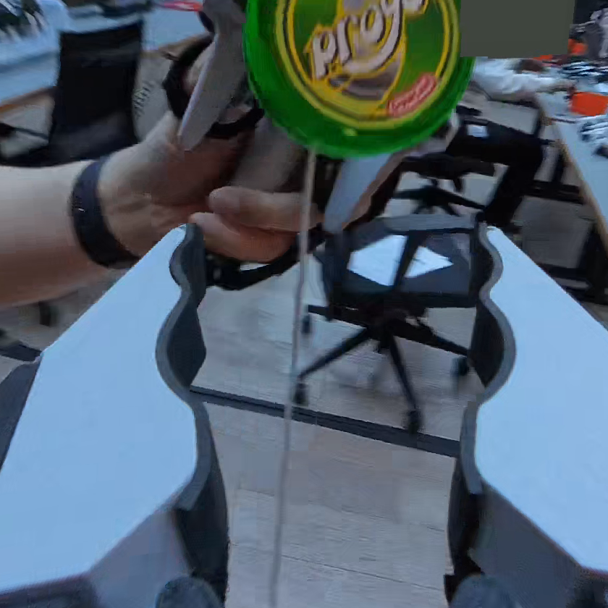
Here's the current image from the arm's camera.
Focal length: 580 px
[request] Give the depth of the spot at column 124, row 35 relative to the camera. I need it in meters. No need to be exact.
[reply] roughly 1.9 m
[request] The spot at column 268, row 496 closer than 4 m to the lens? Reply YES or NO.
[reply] YES
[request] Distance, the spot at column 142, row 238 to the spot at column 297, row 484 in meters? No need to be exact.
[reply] roughly 1.5 m
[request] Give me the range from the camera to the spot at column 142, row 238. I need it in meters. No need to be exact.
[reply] roughly 0.3 m
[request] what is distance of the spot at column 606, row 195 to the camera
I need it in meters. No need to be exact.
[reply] roughly 1.6 m
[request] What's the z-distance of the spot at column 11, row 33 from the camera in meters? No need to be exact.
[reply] roughly 1.9 m
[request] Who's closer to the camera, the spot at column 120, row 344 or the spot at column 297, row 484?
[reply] the spot at column 120, row 344
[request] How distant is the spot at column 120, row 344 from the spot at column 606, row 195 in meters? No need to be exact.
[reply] roughly 1.8 m
